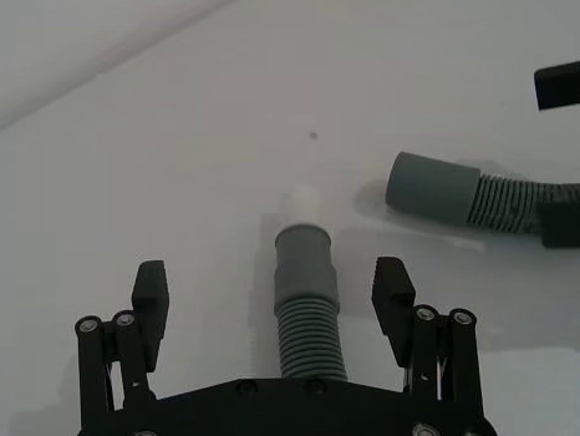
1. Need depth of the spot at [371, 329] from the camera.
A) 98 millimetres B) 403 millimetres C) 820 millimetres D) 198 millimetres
D
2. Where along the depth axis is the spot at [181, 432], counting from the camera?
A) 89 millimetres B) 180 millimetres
A
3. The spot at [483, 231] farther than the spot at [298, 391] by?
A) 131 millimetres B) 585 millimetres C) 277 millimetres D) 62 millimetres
A
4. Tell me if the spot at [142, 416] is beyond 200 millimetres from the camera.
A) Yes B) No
B
